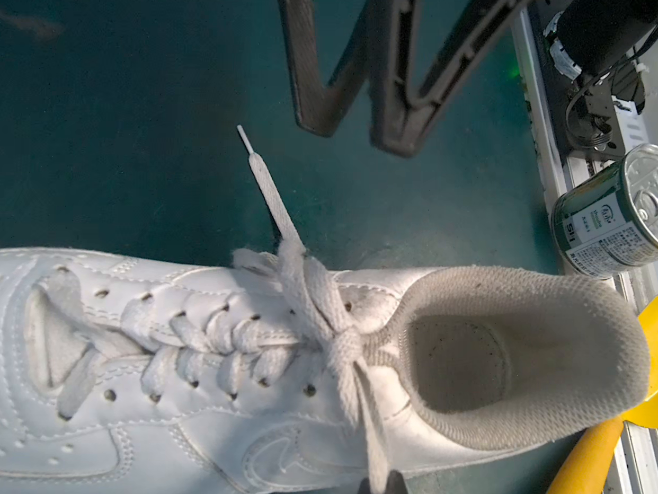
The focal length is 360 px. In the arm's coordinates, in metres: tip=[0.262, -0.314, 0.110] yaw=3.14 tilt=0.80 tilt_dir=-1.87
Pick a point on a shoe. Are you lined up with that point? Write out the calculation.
Shoe: at (95, 386)
Where the gripper would land if it went straight down: (354, 473)
Offset right in the picture ≈ -0.078 m
Offset up in the picture ≈ 0.026 m
Picture right, in the arm's axes = (cos(yaw), sin(yaw)) = (cos(3.14), sin(3.14)) = (-1.000, 0.002)
Picture up, in the arm's axes = (-sin(yaw), cos(yaw)) = (-0.002, -1.000)
Move = offset right × picture right + offset up × picture up = -0.078 × (-1.000, 0.002) + 0.026 × (-0.002, -1.000) = (0.078, -0.026) m
Goal = tip + move = (0.262, -0.314) + (0.078, -0.026) = (0.340, -0.340) m
Length of the move = √(0.078² + (-0.026)²) = 0.082 m
Lined up (within 0.02 m)? 0.082 ≥ 0.02, so no
